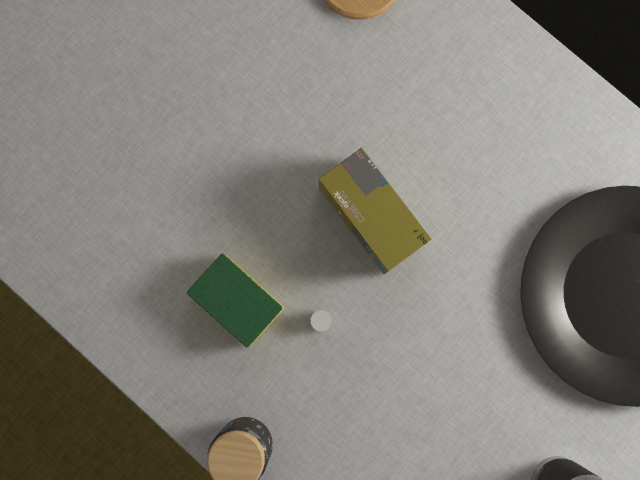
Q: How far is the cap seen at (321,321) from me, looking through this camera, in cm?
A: 87.6 cm
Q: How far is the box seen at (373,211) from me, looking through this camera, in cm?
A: 83.9 cm
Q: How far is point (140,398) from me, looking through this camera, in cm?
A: 89.0 cm
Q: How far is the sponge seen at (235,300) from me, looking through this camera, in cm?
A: 86.5 cm
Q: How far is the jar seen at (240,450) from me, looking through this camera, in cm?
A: 78.1 cm
